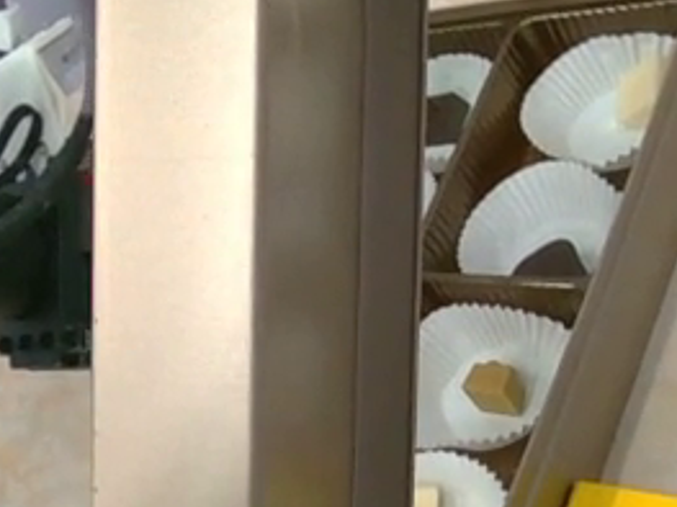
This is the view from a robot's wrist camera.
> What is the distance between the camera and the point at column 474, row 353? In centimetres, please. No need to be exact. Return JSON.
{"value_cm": 52}
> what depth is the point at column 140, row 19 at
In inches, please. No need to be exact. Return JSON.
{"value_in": 4}
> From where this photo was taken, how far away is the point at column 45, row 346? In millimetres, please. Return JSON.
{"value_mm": 488}
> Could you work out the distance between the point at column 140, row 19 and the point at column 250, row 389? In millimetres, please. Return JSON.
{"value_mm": 34}
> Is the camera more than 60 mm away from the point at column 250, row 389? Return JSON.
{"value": true}
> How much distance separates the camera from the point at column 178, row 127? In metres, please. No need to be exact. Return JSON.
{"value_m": 0.10}
